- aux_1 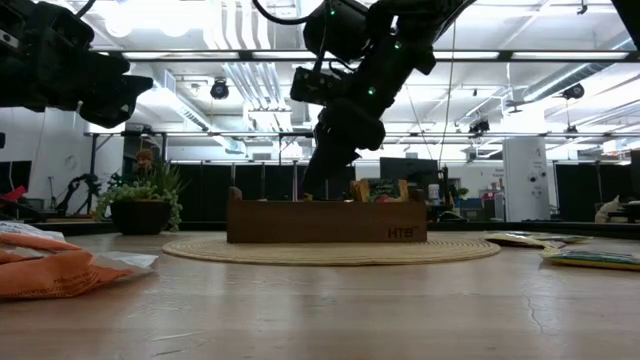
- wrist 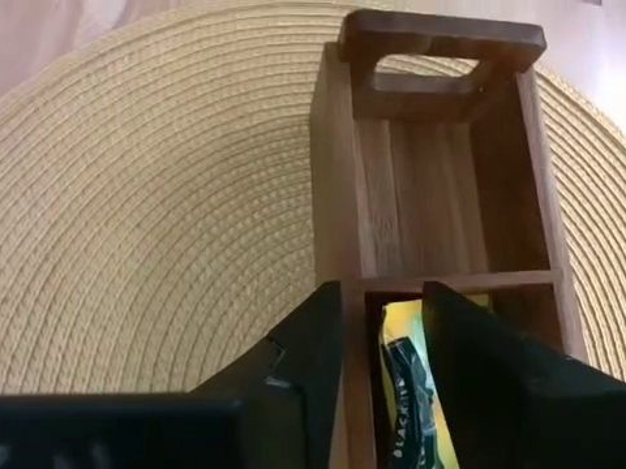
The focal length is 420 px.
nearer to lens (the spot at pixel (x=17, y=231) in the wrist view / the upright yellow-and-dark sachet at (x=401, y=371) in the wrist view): The upright yellow-and-dark sachet at (x=401, y=371) in the wrist view.
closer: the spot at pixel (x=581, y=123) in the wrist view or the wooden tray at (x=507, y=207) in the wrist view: The wooden tray at (x=507, y=207) in the wrist view.
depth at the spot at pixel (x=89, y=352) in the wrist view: 159 mm.
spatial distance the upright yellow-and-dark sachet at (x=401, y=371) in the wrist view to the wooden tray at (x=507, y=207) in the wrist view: 77 mm.
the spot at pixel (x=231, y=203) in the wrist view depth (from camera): 177 mm.
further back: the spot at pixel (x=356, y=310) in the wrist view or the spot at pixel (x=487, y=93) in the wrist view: The spot at pixel (x=487, y=93) in the wrist view.
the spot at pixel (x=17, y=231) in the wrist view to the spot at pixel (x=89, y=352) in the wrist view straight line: 53 mm.
